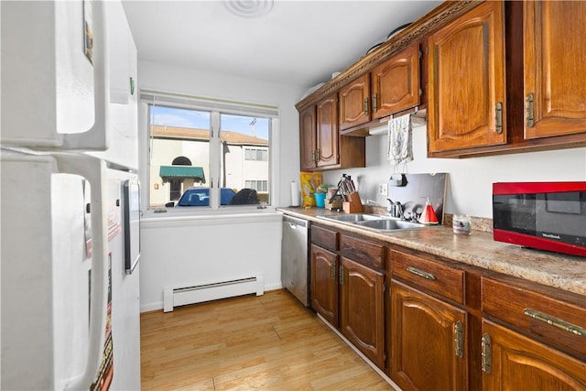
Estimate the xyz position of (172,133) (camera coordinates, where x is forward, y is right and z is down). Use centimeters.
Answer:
(268, -124, -64)

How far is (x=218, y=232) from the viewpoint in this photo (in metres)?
2.73

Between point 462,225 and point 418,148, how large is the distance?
2.54 feet

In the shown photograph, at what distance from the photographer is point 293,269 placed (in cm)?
267

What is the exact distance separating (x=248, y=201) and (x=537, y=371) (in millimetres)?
2607

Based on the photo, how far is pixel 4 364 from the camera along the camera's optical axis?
408 millimetres

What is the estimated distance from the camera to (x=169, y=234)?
254 cm

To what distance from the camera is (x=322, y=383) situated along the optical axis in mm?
1557

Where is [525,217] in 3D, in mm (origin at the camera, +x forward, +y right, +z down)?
(1056, 941, 89)

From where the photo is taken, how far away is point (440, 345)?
1.18 m

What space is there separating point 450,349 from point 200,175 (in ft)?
8.30

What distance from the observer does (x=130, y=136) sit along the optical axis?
1.06 m

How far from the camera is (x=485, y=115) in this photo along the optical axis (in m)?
1.25

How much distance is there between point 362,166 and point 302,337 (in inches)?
62.5

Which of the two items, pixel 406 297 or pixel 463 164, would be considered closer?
pixel 406 297

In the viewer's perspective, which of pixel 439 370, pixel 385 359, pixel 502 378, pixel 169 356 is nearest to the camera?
pixel 502 378

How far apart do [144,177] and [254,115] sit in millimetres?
1321

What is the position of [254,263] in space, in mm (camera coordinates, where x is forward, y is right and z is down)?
(2865, -428, 746)

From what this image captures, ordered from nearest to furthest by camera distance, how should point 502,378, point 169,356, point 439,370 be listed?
point 502,378 → point 439,370 → point 169,356

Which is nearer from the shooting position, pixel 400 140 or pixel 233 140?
pixel 400 140

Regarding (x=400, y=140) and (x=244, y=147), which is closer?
(x=400, y=140)

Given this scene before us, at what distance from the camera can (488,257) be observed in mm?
1001

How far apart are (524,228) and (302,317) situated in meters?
1.81
